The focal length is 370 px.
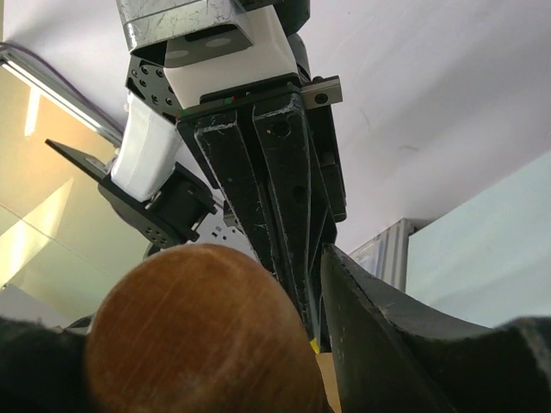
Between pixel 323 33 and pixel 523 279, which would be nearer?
pixel 523 279

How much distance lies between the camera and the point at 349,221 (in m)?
0.853

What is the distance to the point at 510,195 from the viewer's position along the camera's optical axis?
55.9 cm

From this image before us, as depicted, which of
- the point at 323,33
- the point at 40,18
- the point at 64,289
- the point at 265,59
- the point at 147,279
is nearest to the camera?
the point at 147,279

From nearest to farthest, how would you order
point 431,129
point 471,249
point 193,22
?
1. point 193,22
2. point 471,249
3. point 431,129

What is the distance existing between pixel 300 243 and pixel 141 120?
0.217m

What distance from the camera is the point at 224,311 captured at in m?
0.060

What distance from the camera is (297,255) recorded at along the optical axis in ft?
0.592

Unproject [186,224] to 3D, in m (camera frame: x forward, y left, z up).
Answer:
(0.464, 0.112, -0.023)

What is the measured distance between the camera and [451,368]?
0.157ft

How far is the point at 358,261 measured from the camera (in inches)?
33.15

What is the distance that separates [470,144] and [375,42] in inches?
9.62

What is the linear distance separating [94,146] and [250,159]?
872mm

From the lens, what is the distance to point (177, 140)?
343mm

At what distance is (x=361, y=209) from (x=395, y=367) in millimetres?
770

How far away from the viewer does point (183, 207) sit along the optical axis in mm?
469

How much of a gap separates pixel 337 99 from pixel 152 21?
0.286 ft

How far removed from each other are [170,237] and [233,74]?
1.054 feet

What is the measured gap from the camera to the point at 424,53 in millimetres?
580

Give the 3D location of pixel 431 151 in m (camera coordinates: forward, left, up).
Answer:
(0.680, -0.286, 0.100)

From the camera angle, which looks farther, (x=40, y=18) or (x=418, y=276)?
(x=40, y=18)

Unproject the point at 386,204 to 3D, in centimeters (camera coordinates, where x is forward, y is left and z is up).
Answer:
(78.7, -23.6, 0.4)

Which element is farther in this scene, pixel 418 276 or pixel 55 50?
pixel 55 50
